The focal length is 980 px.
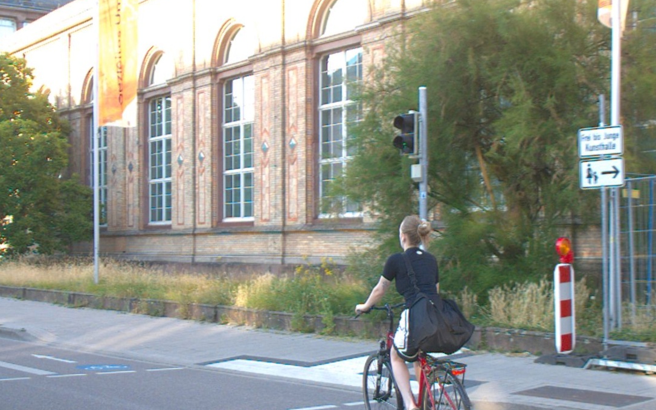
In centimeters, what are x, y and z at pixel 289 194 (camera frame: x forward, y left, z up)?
(2690, 107, 26)

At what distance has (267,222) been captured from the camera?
27.7 m

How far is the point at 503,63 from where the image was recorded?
13628mm

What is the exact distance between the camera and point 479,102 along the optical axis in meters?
15.3

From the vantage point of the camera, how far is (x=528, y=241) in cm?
1446

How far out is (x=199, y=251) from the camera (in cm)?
3065

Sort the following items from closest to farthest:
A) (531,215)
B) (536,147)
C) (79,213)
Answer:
(536,147) < (531,215) < (79,213)

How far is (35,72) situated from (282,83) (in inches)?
504

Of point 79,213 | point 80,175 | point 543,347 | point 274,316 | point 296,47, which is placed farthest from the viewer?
point 80,175

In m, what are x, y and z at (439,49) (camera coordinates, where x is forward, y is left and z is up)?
(14.00, -1.59, 2.12)

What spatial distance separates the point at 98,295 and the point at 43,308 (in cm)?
165

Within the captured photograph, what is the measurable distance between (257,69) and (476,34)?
1499 cm

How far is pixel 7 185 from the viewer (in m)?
31.5

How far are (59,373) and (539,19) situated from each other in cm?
798

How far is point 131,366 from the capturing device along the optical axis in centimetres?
1335

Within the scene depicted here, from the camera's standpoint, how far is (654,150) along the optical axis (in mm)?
14132

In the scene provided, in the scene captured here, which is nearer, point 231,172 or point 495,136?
point 495,136

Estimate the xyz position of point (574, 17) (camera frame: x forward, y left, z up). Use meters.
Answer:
(13.55, -3.39, 2.45)

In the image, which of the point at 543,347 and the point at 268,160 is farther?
the point at 268,160

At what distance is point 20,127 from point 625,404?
88.0 ft

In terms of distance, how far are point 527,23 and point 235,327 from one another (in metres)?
7.38

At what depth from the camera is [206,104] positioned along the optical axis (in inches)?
1200
